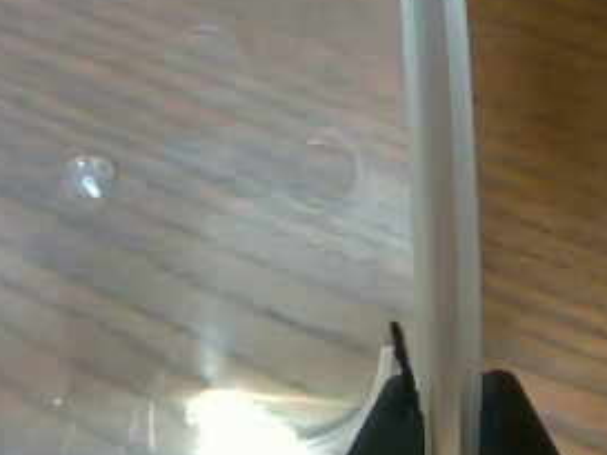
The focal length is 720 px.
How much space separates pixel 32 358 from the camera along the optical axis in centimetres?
21.3

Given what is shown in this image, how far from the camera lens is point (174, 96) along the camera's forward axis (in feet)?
0.638

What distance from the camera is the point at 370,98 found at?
18.1cm

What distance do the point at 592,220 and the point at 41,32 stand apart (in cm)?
15.1

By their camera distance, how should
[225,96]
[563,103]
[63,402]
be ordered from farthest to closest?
[63,402], [225,96], [563,103]

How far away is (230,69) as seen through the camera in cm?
18.9

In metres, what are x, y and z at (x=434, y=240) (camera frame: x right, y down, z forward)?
(0.033, 0.003, 0.181)

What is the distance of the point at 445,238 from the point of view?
0.180 meters

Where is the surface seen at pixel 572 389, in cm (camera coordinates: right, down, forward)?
(6.8, 4.1, 17.7)

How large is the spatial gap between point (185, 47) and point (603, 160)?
11.1 cm

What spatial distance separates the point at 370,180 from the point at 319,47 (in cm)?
3.6

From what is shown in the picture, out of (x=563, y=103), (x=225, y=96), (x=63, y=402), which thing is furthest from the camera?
(x=63, y=402)

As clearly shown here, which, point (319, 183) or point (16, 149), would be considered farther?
point (16, 149)

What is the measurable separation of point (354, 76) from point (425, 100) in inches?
0.75

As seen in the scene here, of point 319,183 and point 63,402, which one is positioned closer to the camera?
point 319,183

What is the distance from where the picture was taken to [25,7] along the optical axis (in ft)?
0.663

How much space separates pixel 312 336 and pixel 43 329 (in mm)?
73

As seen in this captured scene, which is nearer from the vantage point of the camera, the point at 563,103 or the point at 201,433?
the point at 563,103

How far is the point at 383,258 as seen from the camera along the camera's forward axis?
185mm

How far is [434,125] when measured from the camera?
17.7 cm

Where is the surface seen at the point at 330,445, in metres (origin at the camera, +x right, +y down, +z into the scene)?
(0.008, 0.056, 0.194)

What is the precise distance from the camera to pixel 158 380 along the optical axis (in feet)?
0.670

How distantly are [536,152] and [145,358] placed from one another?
116 mm
